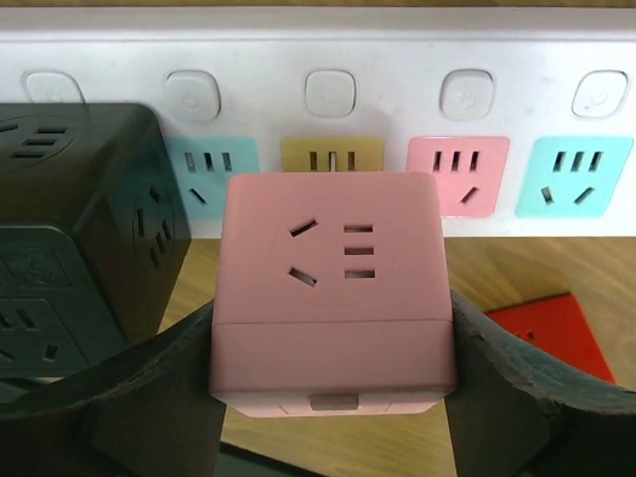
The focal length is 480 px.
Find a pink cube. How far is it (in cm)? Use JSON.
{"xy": [331, 325], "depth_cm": 11.6}
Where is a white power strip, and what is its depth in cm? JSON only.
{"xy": [590, 80], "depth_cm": 14.7}
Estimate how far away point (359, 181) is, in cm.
13.4
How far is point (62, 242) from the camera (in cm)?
10.8
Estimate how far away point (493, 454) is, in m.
0.084
